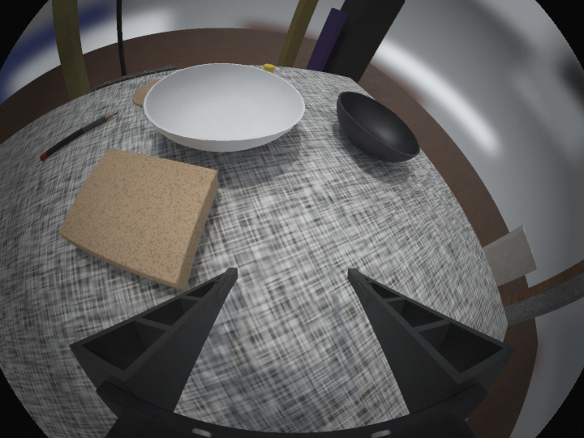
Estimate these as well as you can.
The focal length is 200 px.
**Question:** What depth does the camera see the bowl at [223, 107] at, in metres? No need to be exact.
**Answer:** 0.25 m

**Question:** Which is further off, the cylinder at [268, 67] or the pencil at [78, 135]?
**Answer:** the cylinder

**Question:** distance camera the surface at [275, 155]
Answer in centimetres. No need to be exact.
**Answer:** 24 cm

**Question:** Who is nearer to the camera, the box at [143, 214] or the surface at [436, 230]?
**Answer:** the box at [143, 214]

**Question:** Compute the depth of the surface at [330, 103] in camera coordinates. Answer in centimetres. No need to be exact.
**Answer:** 35 cm

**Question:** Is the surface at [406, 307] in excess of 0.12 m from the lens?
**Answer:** no

